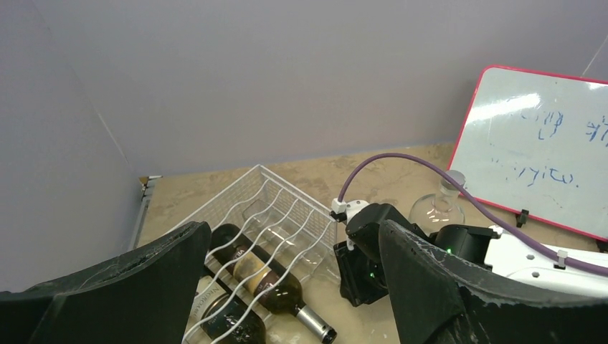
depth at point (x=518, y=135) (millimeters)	662
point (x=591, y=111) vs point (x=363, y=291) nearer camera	point (x=363, y=291)
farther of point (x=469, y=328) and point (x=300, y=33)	point (x=300, y=33)
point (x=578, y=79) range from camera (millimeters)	611
